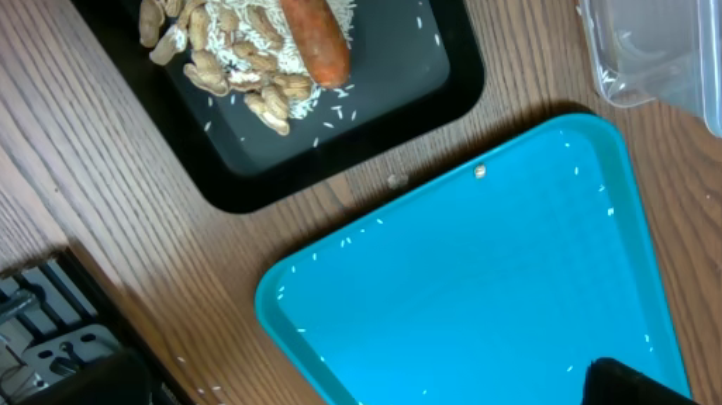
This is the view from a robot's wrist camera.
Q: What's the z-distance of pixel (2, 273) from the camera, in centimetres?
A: 32.9 centimetres
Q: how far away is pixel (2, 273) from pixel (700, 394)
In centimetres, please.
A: 65.7 centimetres
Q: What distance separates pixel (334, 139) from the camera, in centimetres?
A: 31.2 centimetres
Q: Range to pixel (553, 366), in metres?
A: 0.429 metres
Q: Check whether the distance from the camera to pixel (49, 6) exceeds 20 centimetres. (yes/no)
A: yes
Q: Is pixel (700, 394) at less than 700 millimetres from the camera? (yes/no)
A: yes
